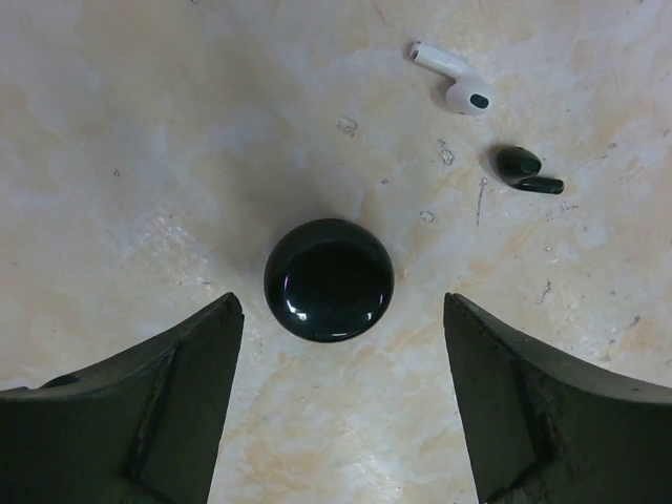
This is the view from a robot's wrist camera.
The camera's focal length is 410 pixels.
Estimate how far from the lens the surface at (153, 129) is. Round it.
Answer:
From the lens, the surface at (153, 129) is about 14 cm away.
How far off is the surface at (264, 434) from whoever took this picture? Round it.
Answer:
Along the camera's viewing axis, the surface at (264, 434) is 20 cm out.
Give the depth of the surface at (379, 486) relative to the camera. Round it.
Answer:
The surface at (379, 486) has a depth from the camera of 22 cm.
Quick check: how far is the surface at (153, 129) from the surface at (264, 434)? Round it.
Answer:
The distance of the surface at (153, 129) from the surface at (264, 434) is about 15 cm.
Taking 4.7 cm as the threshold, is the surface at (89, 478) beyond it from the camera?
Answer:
yes
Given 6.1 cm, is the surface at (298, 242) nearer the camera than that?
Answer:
no
